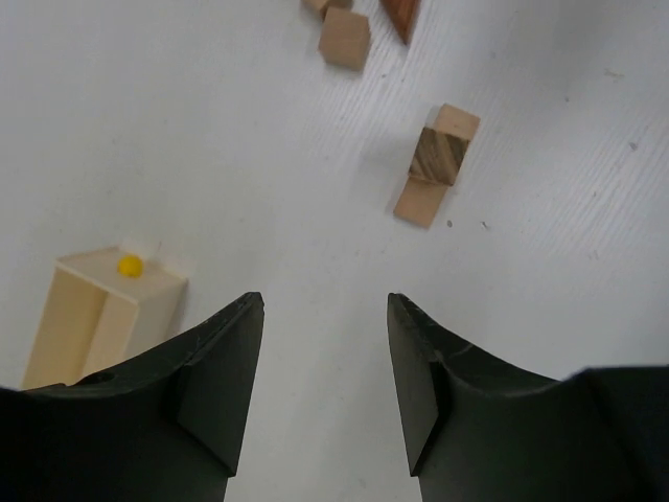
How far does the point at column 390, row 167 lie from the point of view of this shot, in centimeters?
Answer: Its depth is about 32.8 cm.
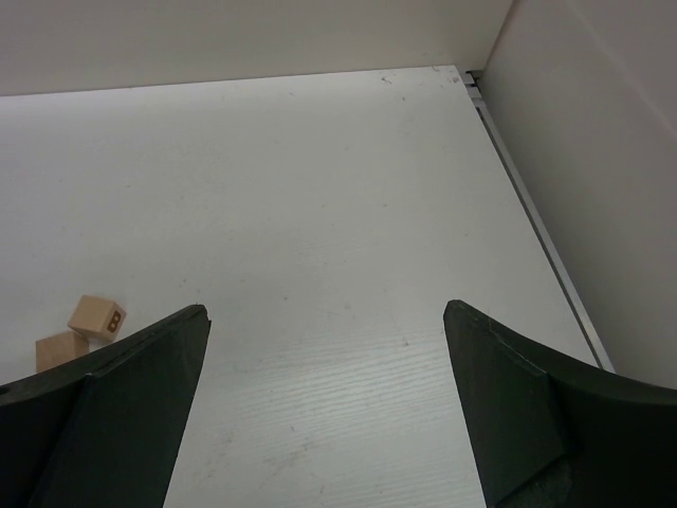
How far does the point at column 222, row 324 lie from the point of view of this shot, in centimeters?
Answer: Its depth is about 39.2 cm.
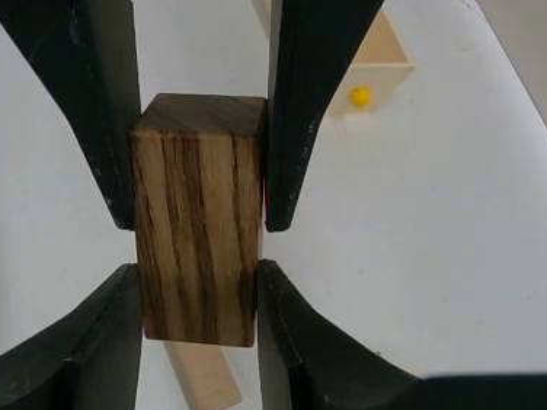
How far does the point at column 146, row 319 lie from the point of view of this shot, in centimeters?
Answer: Its depth is about 15.2 cm.
